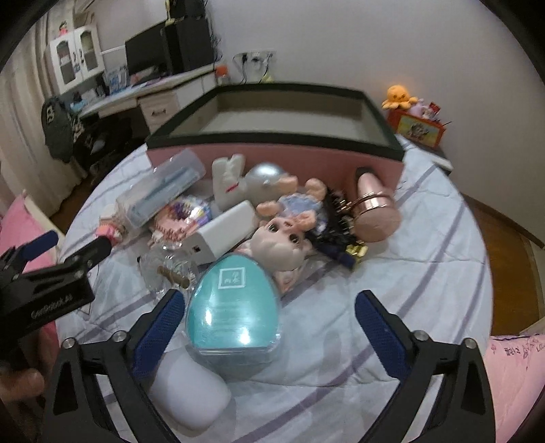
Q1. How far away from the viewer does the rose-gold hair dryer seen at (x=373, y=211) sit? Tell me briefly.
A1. 0.146 m from the camera.

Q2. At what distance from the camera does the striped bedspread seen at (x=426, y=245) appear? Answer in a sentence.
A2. It's about 0.155 m away.

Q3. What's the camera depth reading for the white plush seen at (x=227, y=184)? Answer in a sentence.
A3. The depth is 0.167 m.

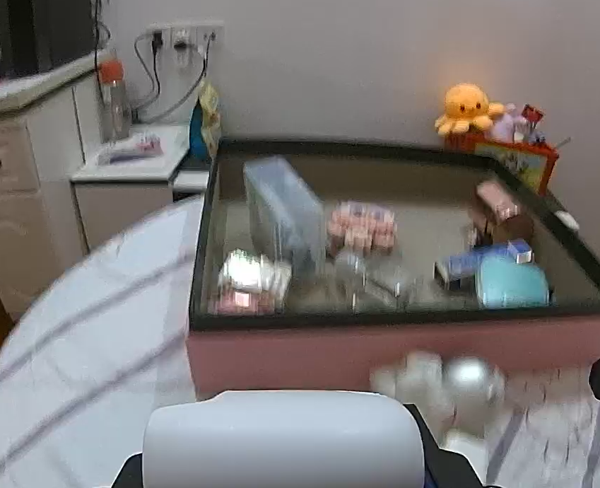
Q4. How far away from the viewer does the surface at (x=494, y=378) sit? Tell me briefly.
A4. 0.199 m from the camera.

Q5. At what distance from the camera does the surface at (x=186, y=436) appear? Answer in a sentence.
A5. It's about 0.069 m away.

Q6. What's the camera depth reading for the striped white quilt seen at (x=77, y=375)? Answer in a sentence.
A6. The depth is 0.222 m.

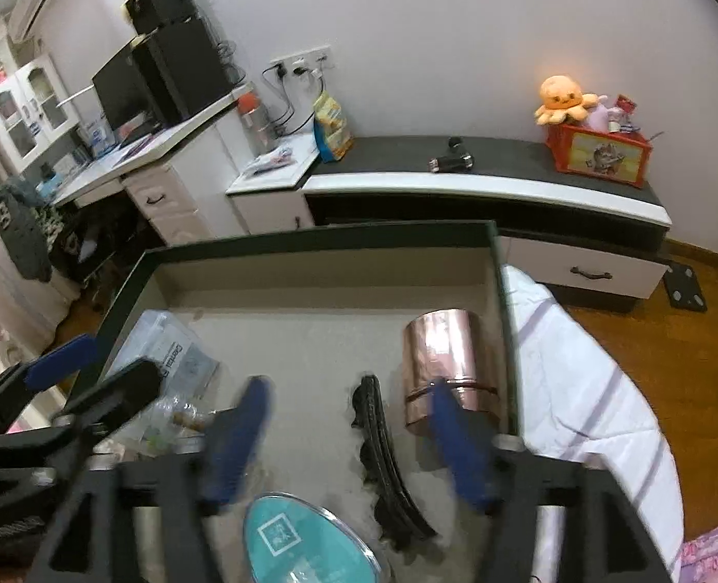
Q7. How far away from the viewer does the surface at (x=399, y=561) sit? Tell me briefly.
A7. 0.112 m from the camera.

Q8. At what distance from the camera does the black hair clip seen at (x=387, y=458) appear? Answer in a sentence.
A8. It's about 0.137 m away.

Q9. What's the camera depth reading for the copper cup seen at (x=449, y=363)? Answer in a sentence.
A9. The depth is 0.134 m.

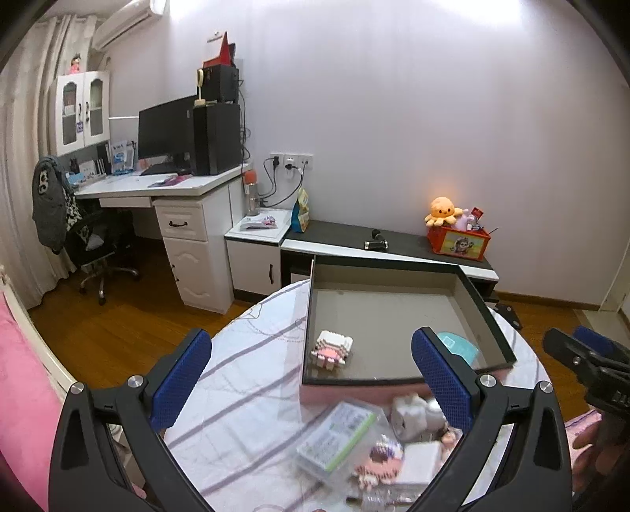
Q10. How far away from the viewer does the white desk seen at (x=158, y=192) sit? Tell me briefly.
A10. 0.944 m from the camera.

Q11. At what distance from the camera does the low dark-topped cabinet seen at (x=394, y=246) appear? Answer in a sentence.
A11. It's about 1.216 m away.

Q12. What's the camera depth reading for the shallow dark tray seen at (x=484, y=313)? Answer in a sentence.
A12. The depth is 0.301 m.

